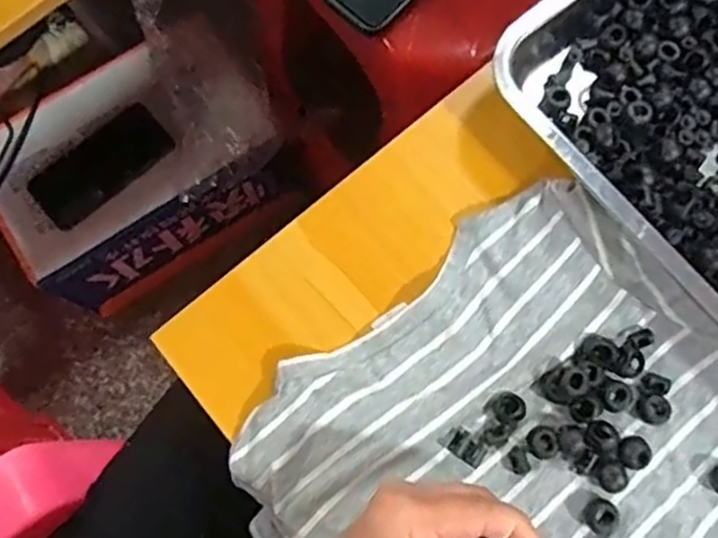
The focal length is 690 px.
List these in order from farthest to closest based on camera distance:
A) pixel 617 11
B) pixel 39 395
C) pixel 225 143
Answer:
pixel 39 395 > pixel 225 143 > pixel 617 11

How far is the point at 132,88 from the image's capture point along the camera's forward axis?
83.7 centimetres

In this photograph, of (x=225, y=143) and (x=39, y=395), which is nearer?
(x=225, y=143)

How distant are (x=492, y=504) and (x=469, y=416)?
63 millimetres

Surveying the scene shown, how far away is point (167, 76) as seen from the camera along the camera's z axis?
909mm

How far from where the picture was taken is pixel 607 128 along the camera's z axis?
0.399m

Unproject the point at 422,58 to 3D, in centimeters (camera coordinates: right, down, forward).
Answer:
(5.2, -17.1, 55.6)

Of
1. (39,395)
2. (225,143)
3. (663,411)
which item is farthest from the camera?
(39,395)

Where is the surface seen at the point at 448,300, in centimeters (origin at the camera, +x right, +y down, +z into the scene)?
(5.2, 1.8, 40.0)

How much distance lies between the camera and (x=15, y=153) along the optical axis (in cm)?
79.6

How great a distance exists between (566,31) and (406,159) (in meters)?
0.128

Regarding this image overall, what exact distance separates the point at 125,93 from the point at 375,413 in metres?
0.612

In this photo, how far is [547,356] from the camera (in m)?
0.389

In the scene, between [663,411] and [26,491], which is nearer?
[663,411]

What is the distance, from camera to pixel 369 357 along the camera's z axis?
395 millimetres

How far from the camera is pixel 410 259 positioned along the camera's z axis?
0.446m

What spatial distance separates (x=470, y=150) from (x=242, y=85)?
45.7 cm

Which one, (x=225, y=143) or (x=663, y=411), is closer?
(x=663, y=411)

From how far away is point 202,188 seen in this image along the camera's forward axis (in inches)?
30.80

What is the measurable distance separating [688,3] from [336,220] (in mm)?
259

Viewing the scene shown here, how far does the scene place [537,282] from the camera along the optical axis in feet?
1.325

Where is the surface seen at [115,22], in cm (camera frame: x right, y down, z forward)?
(-39.1, -39.6, 109.0)

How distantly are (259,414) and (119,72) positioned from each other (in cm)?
59.7
